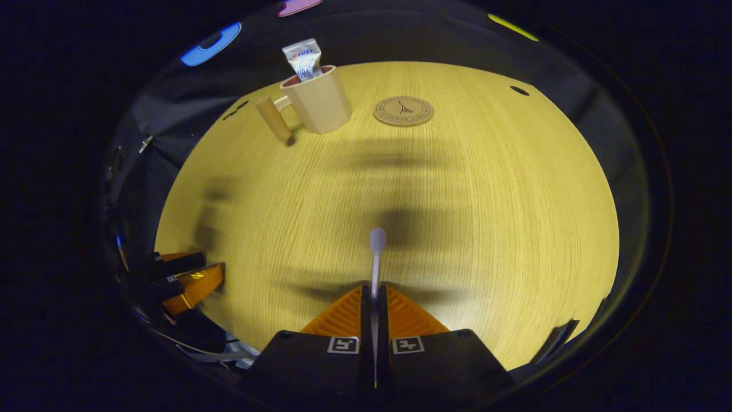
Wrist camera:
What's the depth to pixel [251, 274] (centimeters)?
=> 18.2 centimeters from the camera.
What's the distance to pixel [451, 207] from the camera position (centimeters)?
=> I'd say 17.0 centimeters.
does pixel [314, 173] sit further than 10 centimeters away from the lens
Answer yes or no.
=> Yes.
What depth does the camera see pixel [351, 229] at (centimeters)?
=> Somewhere near 18.1 centimeters.
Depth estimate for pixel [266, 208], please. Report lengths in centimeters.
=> That's 21.4 centimeters.
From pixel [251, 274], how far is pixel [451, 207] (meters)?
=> They're about 0.247 meters apart.
